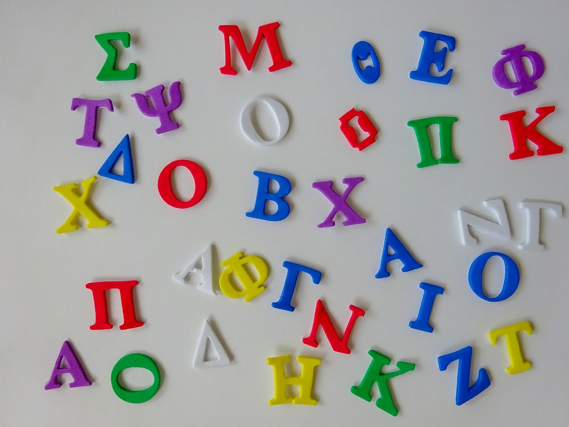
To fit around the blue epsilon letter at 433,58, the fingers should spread 2.2 centimetres.
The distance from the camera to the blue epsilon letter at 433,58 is 39.6 centimetres.
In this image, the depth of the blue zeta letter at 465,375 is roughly 40.7 centimetres.
